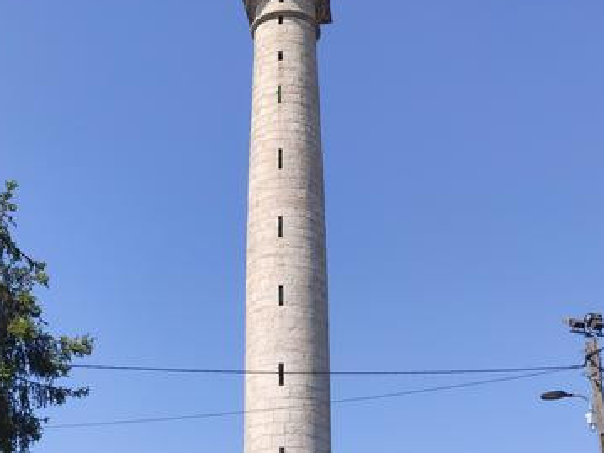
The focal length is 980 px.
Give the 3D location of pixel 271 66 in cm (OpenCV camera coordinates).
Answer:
(-93, -480, 3003)

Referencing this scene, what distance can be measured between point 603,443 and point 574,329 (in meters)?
2.63

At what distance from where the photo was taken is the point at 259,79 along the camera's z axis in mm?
30011

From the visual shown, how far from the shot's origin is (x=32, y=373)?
22.9 m

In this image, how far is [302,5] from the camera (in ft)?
103

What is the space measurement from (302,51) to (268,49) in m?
1.04

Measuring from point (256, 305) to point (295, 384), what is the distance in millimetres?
2584

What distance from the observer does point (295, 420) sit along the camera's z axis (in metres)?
25.1

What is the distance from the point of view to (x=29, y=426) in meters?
22.3

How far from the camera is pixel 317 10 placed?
106ft

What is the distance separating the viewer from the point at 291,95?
2939cm

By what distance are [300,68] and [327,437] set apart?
11241 mm

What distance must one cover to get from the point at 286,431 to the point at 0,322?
305 inches

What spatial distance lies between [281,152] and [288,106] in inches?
62.4

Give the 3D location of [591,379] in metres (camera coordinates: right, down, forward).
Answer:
(6.07, 3.22, 20.61)

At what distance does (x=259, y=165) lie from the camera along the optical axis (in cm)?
2851

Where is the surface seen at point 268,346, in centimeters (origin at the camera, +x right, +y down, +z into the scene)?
(-90, 319, 2603)

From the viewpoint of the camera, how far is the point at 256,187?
28.2 m
